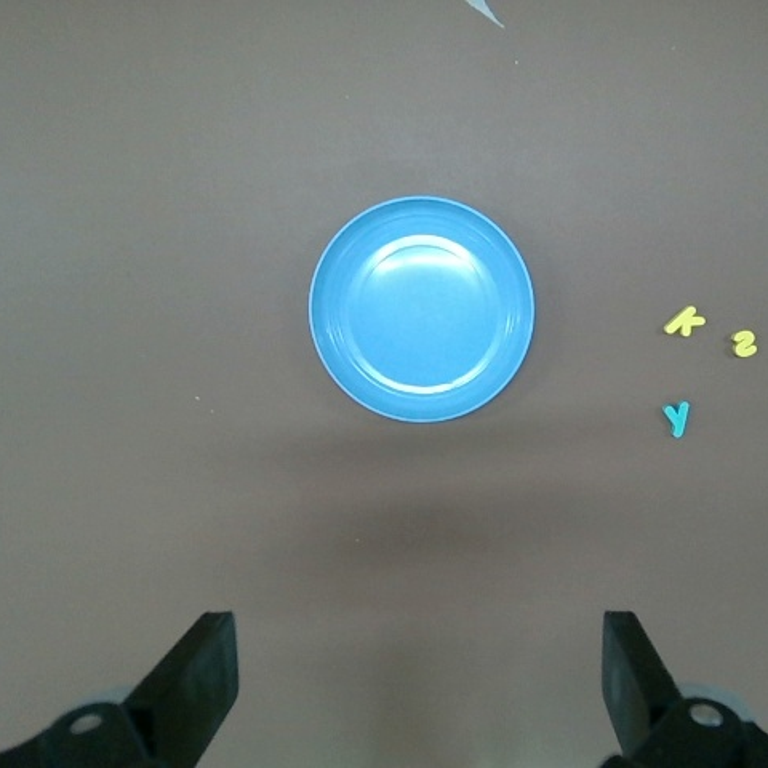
- Can I get the width of the blue plate located at (421, 296)? No need to be exact. Write numbers in words.
- Twenty centimetres
